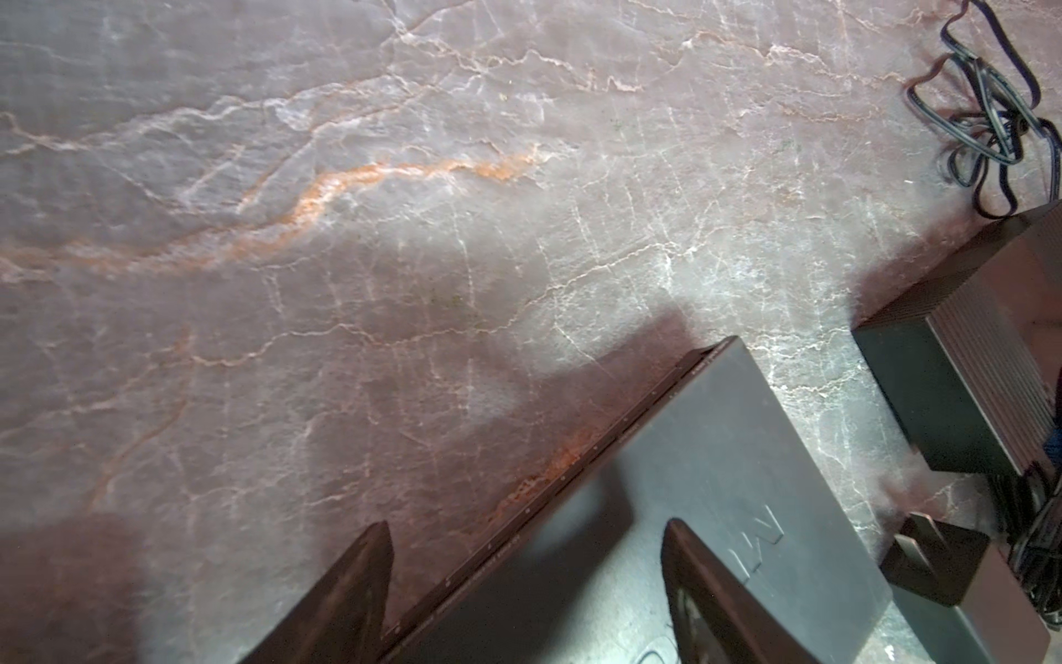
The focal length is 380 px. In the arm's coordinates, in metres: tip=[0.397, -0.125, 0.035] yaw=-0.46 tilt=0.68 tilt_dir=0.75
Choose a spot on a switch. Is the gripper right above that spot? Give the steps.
Switch: at (718, 460)
Spot straight below the gripper: (521, 542)
Gap right in the image ≈ 0.064 m
Gap up in the image ≈ 0.016 m
Image right, in the arm's axes = (cos(yaw), sin(yaw)) = (cos(-0.46), sin(-0.46)) = (0.896, -0.444)
Image up, in the arm's axes = (-sin(yaw), cos(yaw)) = (0.444, 0.896)
Move = gap right × image right + gap up × image up = 0.064 × (0.896, -0.444) + 0.016 × (0.444, 0.896) = (0.064, -0.014) m
New position = tip + move = (0.397, -0.125) + (0.064, -0.014) = (0.461, -0.139) m
Length of the move = √(0.064² + (-0.014)²) = 0.066 m
Lined up (within 0.02 m)? 0.066 ≥ 0.02, so no
